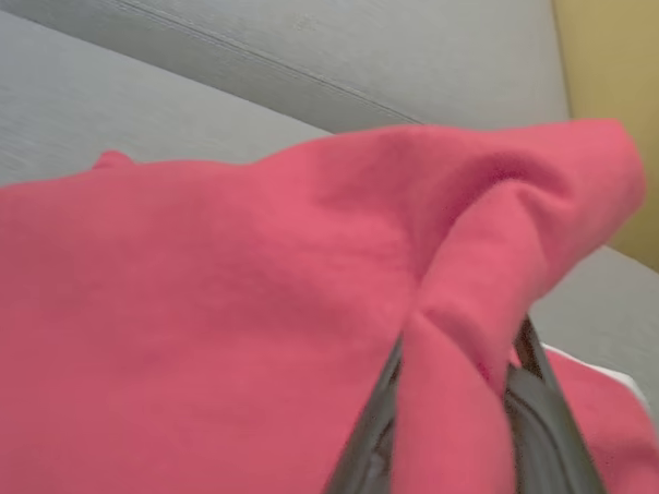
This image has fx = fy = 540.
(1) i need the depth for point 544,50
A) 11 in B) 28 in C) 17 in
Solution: B)
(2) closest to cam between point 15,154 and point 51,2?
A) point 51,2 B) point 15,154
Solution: B)
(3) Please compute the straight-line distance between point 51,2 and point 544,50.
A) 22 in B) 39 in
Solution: A)
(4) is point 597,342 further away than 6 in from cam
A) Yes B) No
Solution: A)
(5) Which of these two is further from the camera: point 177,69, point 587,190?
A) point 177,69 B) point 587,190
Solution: A)
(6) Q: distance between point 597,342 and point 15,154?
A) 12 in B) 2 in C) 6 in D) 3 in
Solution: A)
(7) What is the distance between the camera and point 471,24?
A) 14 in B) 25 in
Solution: B)
